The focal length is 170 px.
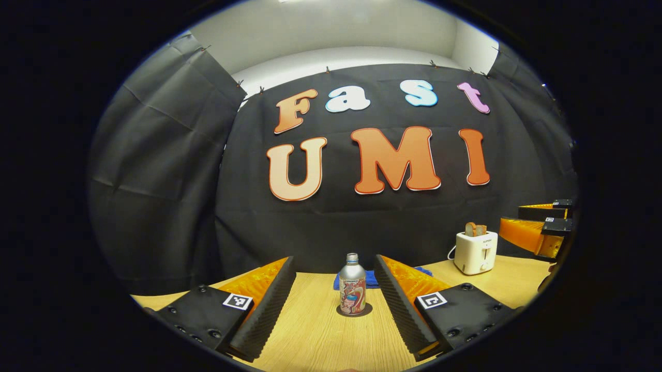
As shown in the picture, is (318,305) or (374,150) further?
(374,150)

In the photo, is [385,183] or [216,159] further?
[216,159]

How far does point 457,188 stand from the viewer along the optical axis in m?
0.566

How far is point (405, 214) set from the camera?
0.595 metres

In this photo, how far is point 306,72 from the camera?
102.3 cm

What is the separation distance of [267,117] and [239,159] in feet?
1.207

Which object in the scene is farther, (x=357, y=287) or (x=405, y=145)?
(x=405, y=145)

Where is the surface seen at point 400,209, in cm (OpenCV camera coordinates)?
(27.3, 8.9, 59.9)

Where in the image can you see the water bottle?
[352, 285]

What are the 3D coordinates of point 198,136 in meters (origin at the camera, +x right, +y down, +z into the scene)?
(-0.720, -0.329, 0.640)

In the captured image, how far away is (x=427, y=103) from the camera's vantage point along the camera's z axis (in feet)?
2.115

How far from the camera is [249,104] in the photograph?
99.7 centimetres

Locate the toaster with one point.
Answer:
(476, 251)

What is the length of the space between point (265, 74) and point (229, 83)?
382 mm

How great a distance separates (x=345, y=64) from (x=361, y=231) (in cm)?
132.4

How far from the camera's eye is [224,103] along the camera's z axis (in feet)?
2.806

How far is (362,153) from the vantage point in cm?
65.5

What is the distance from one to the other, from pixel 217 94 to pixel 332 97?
2.757 ft

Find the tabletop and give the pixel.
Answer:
(321, 336)

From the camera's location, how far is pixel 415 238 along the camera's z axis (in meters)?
0.584
